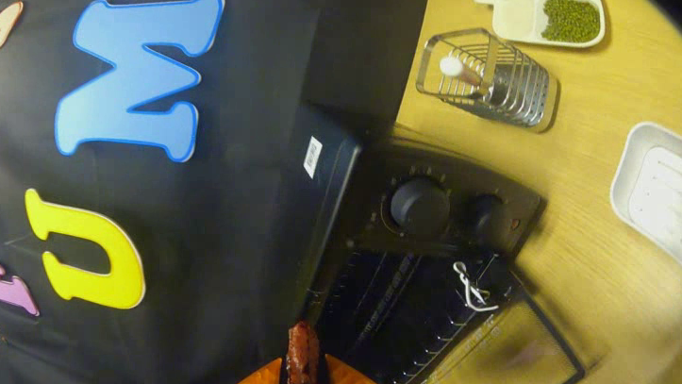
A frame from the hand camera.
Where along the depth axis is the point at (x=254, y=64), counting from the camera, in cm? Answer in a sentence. The range from the camera to the point at (x=254, y=64) is 43.6 cm.
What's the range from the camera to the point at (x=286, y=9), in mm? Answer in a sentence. From the lens, the point at (x=286, y=9) is about 406 mm away.
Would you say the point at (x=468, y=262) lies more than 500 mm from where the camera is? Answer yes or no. no
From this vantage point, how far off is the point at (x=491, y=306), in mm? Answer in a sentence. The distance between the lens and the point at (x=491, y=306) is 230 mm.
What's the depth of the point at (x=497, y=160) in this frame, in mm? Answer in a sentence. The z-distance from the camera to the point at (x=497, y=160) is 301 mm.
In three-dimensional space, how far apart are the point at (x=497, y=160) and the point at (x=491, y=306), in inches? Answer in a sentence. Between the point at (x=497, y=160) and the point at (x=491, y=306), the distance is 6.7 in.
